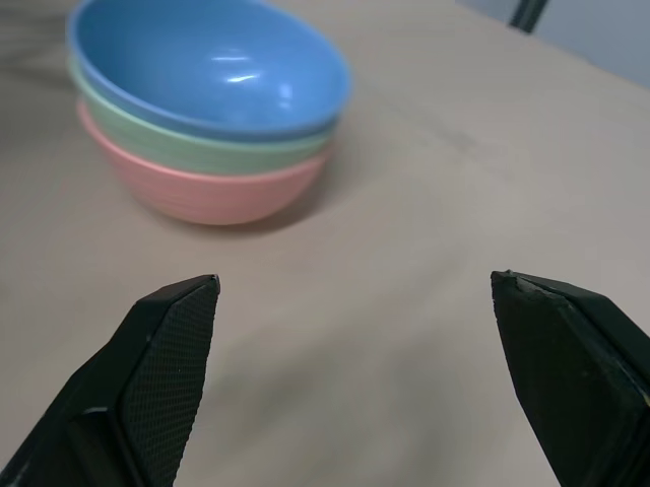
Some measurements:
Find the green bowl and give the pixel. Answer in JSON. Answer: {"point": [203, 146]}
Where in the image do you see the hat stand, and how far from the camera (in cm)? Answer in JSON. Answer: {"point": null, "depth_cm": null}
